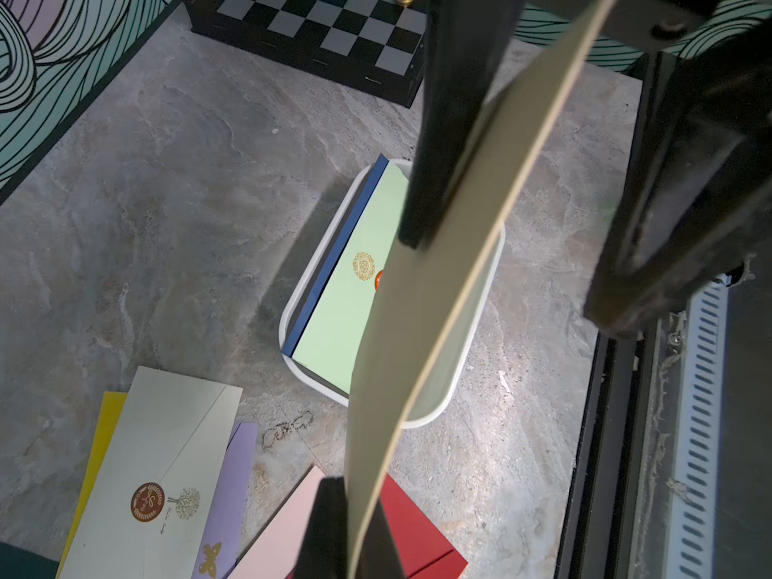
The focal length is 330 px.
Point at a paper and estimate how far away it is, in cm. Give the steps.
Pixel: (327, 347)
Edge pixels: (320, 376), (380, 178)
Size in the image = √((380 − 320)² + (376 − 178)²) = 207 px
Actual size ≈ 19.4 cm
Depth = focal length × actual size / size in the image = 330 × 19.4 / 207 = 30.9 cm
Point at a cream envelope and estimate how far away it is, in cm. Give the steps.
Pixel: (132, 551)
Edge pixels: (98, 475), (208, 510)
Size in the image = √((208 − 98)² + (510 − 475)²) = 115 px
Actual size ≈ 11.1 cm
Depth = focal length × actual size / size in the image = 330 × 11.1 / 115 = 31.9 cm
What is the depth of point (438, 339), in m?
0.057
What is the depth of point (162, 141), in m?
0.441
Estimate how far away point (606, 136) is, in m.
0.458
